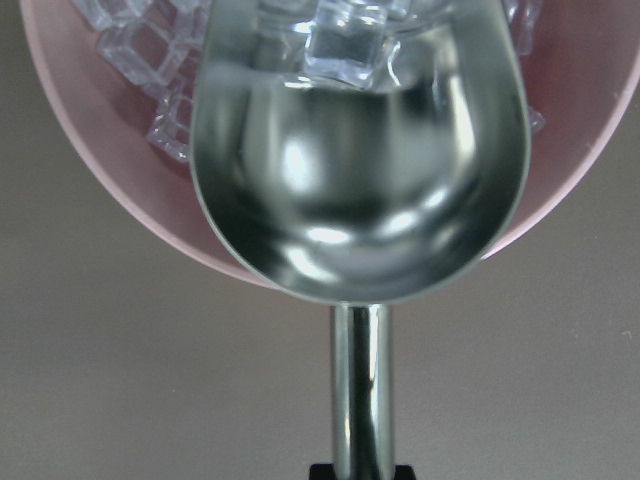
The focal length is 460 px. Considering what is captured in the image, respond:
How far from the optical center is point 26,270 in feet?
0.791

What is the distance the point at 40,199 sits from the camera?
0.791 ft

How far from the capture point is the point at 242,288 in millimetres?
242

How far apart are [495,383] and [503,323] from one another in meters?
0.032

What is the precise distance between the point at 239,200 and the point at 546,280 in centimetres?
18.5

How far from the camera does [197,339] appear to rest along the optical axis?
0.242m

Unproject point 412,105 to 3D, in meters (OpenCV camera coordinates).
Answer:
(0.027, -0.039, 0.136)

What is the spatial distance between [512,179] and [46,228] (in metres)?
0.227

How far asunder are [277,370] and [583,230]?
17.7 centimetres

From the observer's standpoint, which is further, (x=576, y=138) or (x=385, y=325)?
(x=576, y=138)

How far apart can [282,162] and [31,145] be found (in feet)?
0.586

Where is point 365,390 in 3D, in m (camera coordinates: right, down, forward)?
(0.011, 0.037, 0.111)

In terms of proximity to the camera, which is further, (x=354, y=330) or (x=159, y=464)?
(x=159, y=464)

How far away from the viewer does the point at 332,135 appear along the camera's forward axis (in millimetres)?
135

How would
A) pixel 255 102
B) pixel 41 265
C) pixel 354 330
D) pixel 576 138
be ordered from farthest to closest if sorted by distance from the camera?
pixel 41 265, pixel 576 138, pixel 255 102, pixel 354 330

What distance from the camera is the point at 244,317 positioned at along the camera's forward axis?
242 mm

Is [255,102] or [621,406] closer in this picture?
[255,102]

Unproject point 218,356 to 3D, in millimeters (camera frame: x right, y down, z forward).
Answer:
(-54, 62, 242)

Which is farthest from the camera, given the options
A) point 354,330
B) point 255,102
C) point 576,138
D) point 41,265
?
point 41,265

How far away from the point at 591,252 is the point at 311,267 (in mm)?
189

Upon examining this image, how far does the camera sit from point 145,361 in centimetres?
24.2

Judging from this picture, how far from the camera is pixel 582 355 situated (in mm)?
244

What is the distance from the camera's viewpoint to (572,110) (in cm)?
18.7
